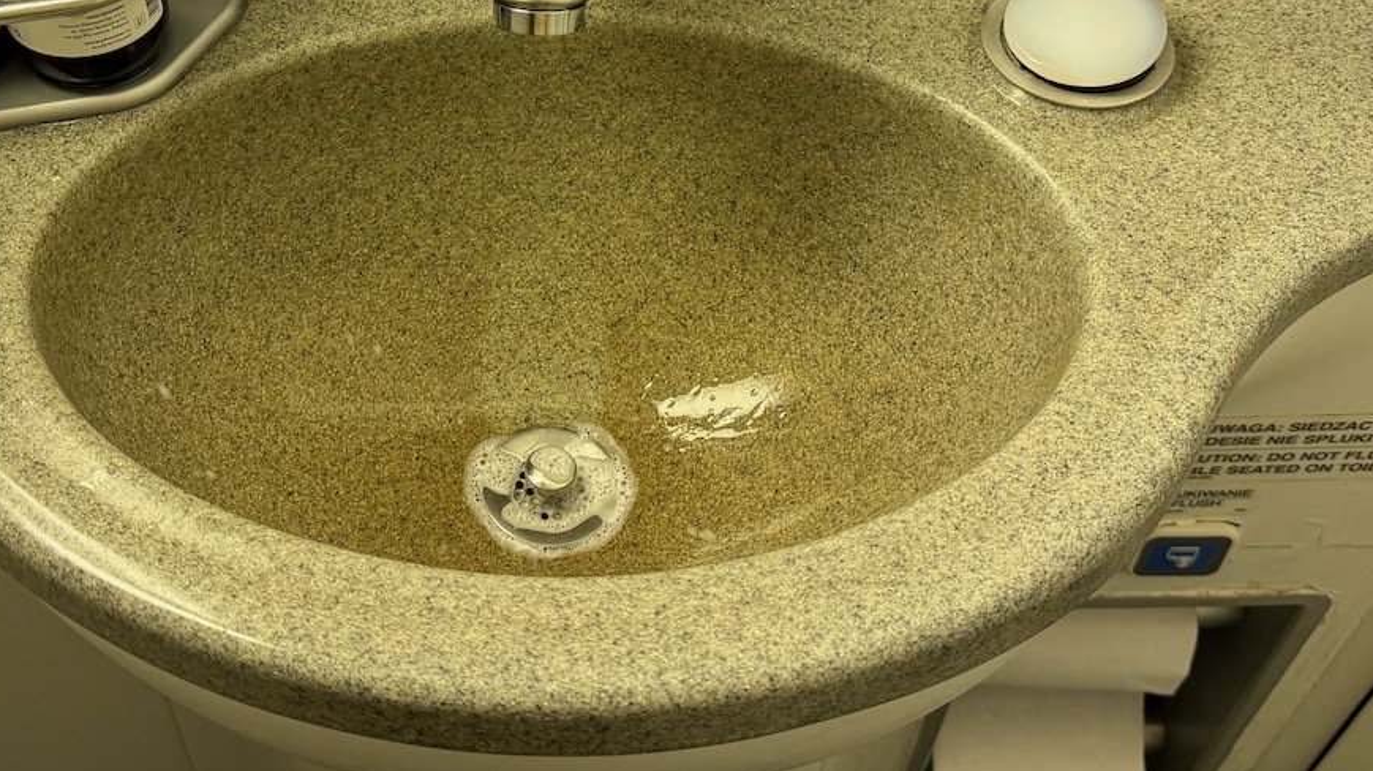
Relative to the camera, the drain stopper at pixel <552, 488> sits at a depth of 70 cm.
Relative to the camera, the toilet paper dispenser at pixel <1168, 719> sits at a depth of 90 cm.
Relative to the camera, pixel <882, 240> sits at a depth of 71 cm.
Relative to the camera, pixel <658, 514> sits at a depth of 71 cm.
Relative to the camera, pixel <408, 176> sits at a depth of 74 cm.
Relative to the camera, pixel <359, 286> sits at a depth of 74 cm.
